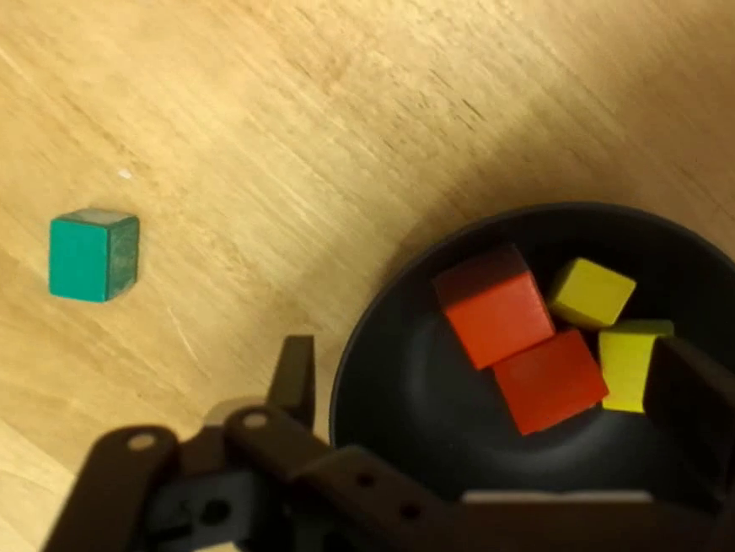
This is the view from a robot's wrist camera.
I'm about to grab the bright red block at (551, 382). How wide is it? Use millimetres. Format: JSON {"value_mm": 40}
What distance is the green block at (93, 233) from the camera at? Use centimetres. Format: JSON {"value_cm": 24.9}
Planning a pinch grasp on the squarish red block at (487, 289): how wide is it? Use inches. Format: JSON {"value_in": 1.4}
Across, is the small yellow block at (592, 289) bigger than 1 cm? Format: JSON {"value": true}
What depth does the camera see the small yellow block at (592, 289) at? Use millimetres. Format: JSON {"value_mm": 257}
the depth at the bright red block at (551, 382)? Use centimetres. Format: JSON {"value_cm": 26.0}
